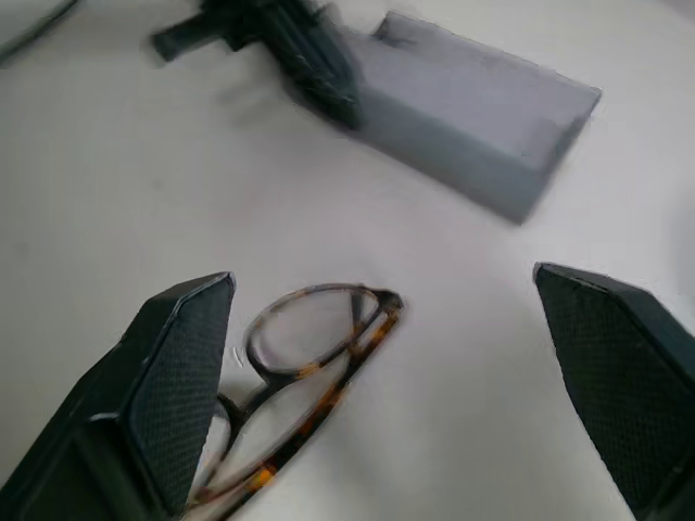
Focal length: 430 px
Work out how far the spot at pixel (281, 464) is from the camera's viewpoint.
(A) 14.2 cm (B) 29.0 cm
(A)
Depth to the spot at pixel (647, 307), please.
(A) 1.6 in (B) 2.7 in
(B)
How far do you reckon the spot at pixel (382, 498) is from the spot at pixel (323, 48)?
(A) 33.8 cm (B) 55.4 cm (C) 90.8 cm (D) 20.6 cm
(D)
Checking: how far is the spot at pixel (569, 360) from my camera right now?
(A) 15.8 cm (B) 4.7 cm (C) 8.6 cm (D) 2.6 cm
(C)
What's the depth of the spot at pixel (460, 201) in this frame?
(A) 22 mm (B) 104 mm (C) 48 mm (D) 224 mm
(D)
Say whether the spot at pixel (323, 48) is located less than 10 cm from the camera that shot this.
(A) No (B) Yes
(A)
